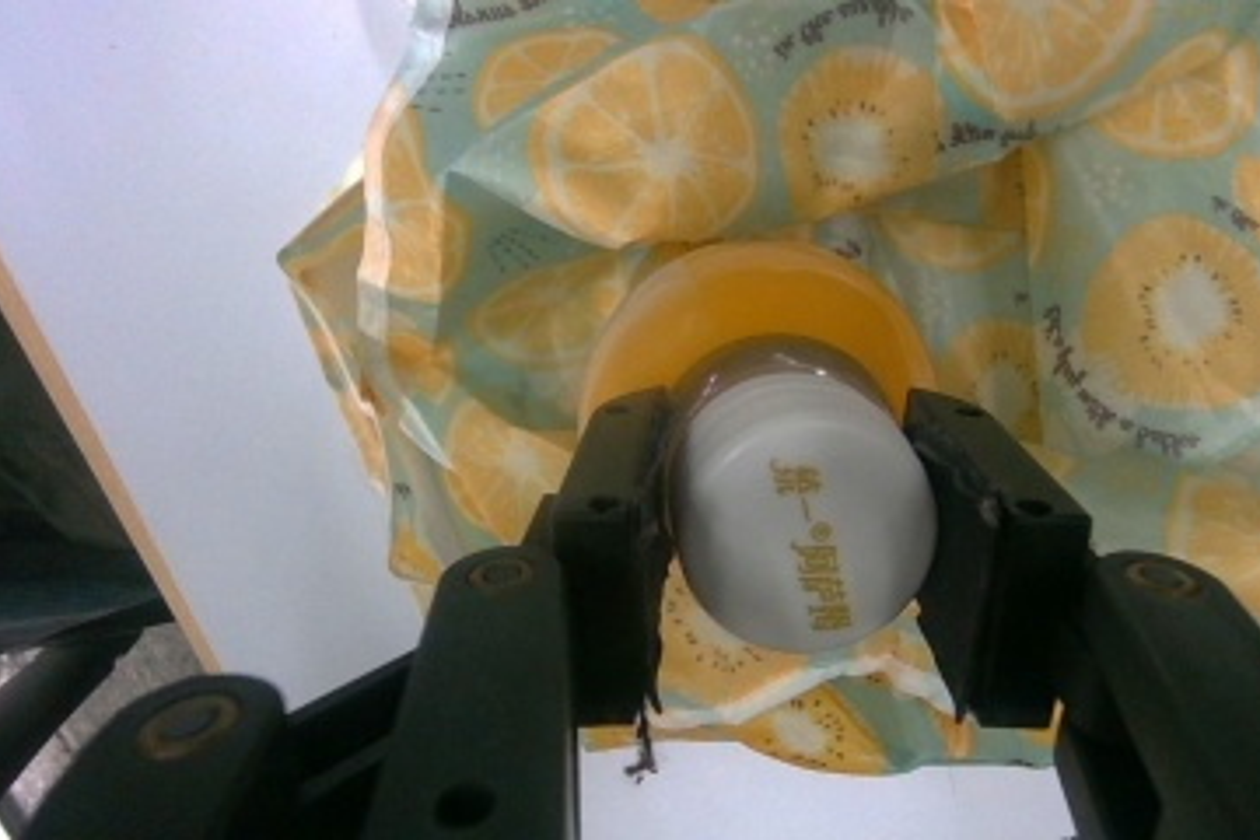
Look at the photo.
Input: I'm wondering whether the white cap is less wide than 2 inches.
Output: Yep
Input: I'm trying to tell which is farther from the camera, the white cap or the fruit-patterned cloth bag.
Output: fruit-patterned cloth bag
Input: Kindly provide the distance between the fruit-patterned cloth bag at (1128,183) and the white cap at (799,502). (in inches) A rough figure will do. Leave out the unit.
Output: 6
